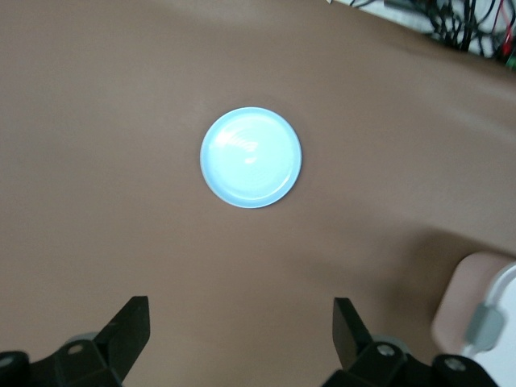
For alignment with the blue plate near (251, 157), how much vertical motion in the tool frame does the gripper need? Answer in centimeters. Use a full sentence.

In the gripper frame, the blue plate's up/down displacement from the approach line is 9.9 centimeters up.

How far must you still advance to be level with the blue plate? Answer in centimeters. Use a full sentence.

The gripper's remaining advance to be level with the blue plate is 43.6 centimeters.

